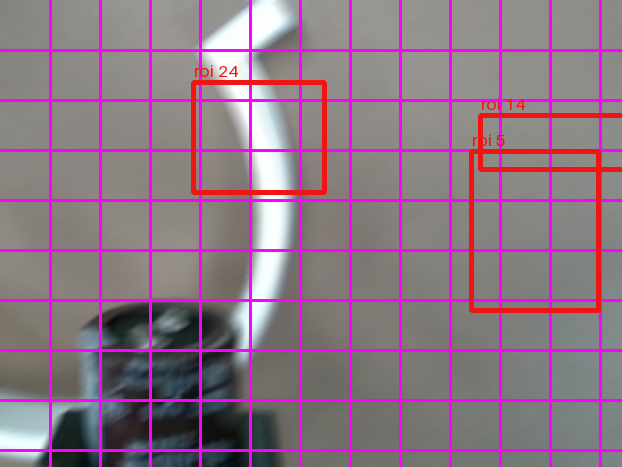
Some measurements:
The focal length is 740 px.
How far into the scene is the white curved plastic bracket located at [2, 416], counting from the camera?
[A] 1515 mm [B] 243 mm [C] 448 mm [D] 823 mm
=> [B]
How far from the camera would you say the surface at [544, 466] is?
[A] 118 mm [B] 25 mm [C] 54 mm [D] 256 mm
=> [D]
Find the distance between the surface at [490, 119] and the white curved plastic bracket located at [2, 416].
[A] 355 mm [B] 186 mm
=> [B]
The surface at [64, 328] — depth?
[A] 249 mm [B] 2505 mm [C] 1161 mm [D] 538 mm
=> [A]
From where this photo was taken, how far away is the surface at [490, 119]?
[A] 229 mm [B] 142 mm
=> [A]
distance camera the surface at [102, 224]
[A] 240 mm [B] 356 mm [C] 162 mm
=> [A]
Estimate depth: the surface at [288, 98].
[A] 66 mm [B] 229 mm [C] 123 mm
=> [B]
